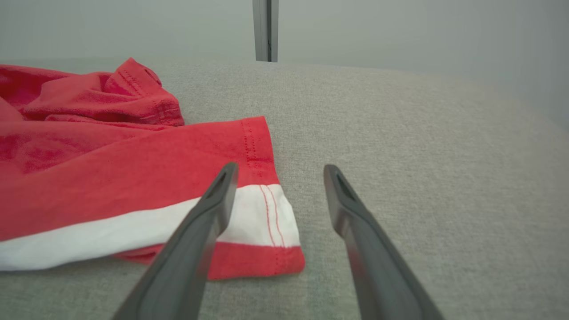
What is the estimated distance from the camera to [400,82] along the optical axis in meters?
0.29

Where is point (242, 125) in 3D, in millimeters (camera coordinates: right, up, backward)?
(-30, 23, -156)

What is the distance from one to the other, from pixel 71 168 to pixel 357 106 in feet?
0.79

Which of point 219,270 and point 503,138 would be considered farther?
point 503,138

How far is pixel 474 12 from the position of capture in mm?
485

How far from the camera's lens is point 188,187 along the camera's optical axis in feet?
0.40

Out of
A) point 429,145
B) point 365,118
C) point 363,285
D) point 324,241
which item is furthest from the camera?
point 365,118

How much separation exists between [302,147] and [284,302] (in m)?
0.11

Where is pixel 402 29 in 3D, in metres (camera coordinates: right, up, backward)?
(0.298, 0.321, -0.532)

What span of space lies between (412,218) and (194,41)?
2.232 ft

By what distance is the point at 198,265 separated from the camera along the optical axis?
63 millimetres

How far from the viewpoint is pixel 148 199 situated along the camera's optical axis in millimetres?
116

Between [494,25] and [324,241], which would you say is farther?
[494,25]

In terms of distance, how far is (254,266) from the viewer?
10.7cm

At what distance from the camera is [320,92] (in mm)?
256

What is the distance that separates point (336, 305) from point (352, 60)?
2.043 feet

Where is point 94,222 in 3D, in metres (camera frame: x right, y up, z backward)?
(-0.094, -0.032, -0.104)

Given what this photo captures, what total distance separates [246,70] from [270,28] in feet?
1.14

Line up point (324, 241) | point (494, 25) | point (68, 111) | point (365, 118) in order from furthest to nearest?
point (494, 25), point (365, 118), point (68, 111), point (324, 241)

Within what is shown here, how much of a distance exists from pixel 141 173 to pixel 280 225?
8.5 centimetres

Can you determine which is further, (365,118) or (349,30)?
(349,30)

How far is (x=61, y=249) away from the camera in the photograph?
9.6 centimetres

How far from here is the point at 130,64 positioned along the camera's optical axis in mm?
179
